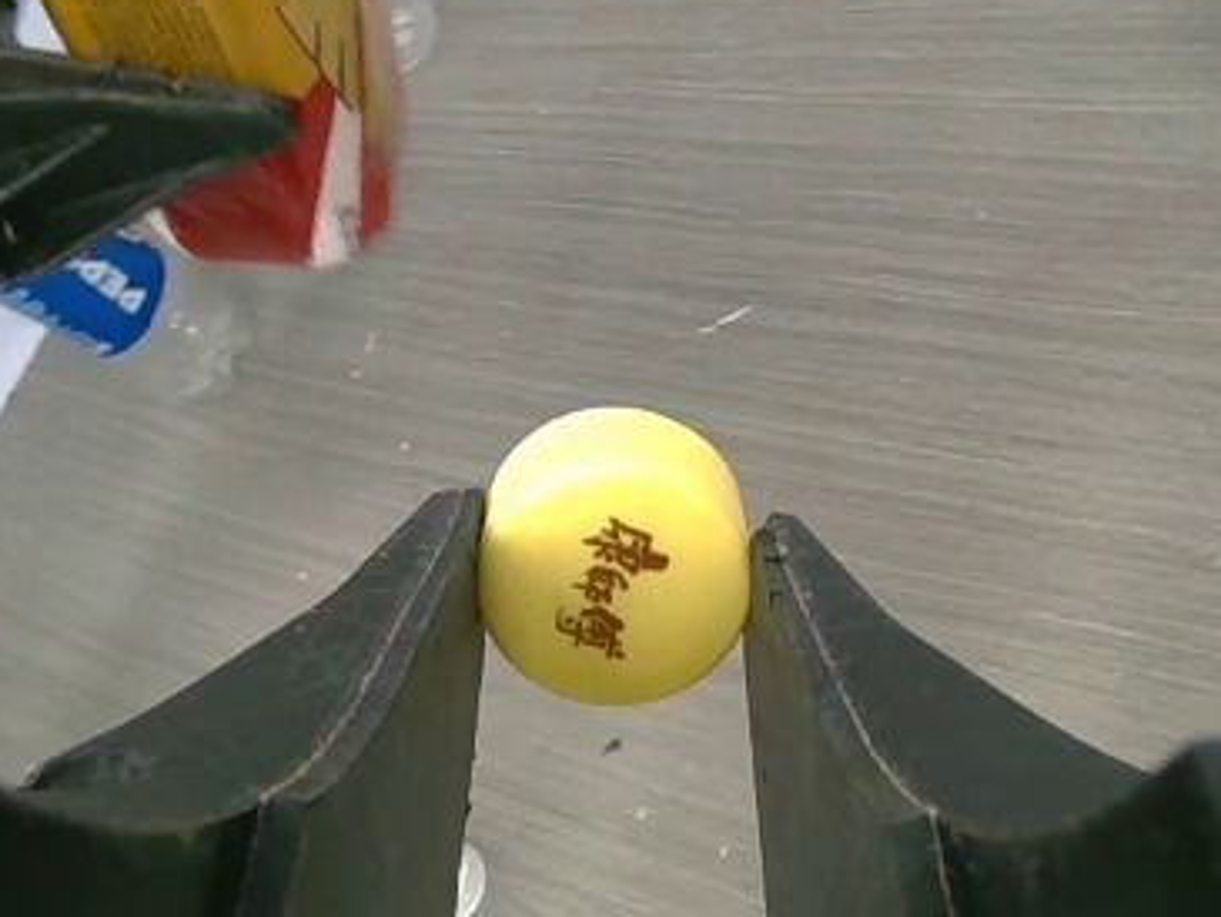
Query: How far should the jaws open to grab the yellow cap? A rough figure will do.
Result: 3 centimetres
Query: Depth to the yellow cap, please. A rough figure will do.
Result: 13 centimetres
